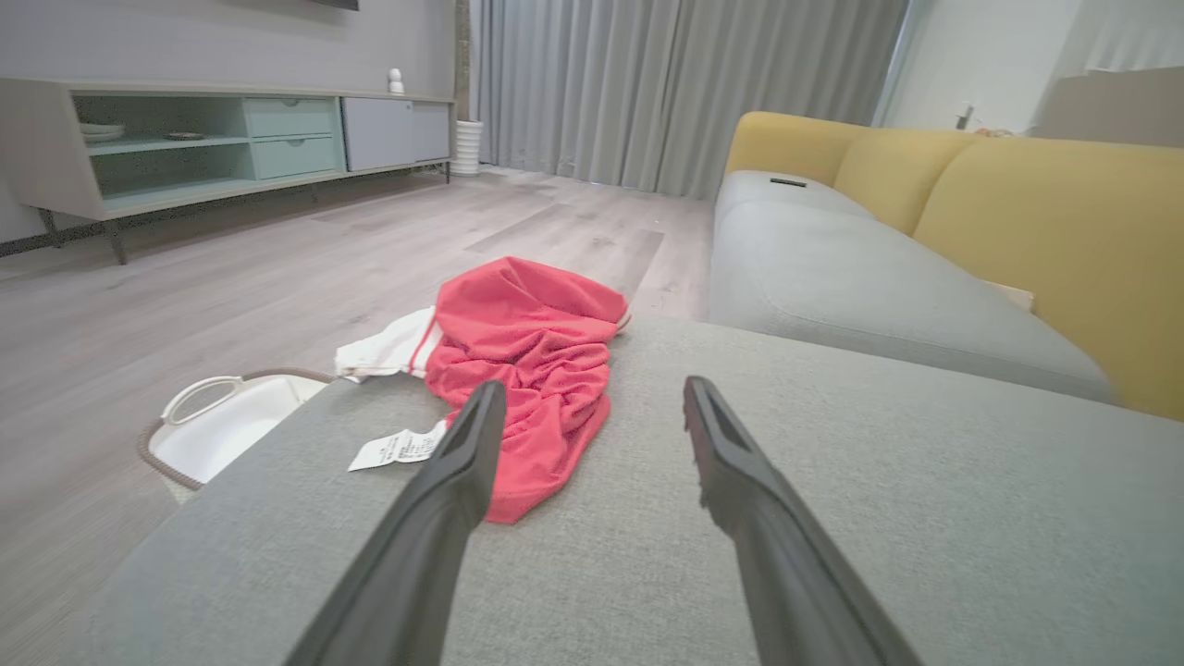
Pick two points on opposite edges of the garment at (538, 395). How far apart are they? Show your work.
Real size ≈ 13.8 cm
Opposite edges: (424, 376), (608, 408)
Size in pixels = √((608 − 424)² + (408 − 376)²) = 187 px
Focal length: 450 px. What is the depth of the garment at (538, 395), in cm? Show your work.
Depth = focal length × real size ÷ size in pixels = 450 × 13.8 ÷ 187 = 33.2 cm
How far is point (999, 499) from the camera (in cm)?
29.2
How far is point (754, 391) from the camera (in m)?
0.381
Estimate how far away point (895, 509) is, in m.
0.278
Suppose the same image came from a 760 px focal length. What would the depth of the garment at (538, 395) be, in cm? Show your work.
Depth = focal length × real size ÷ size in pixels = 760 × 13.8 ÷ 187 = 56.1 cm
